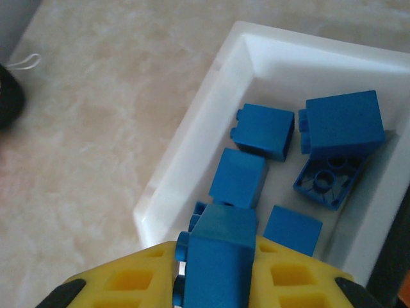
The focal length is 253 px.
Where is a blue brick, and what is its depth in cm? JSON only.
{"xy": [220, 240], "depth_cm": 7.2}
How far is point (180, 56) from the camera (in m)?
0.273
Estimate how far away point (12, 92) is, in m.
0.313
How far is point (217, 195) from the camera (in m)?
0.186
